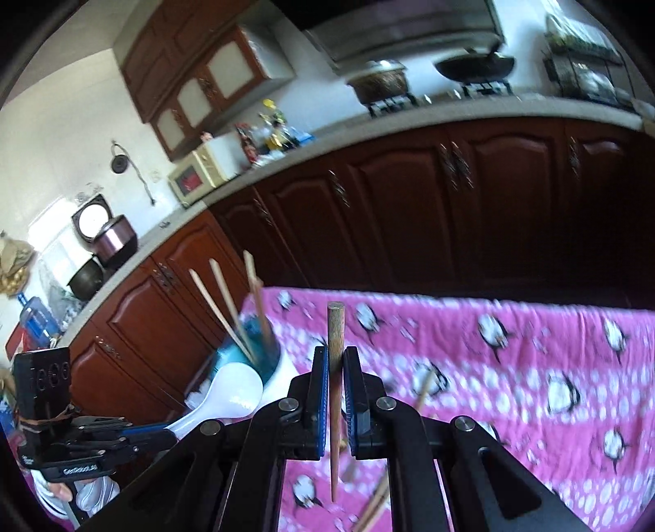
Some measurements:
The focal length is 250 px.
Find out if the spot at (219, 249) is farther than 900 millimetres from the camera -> yes
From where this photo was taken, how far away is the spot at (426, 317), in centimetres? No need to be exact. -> about 33 centimetres
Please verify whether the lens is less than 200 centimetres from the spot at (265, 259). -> yes
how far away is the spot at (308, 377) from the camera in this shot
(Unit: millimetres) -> about 98 millimetres
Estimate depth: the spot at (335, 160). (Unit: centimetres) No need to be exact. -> about 80 centimetres
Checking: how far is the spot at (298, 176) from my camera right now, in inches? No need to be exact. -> about 35 inches
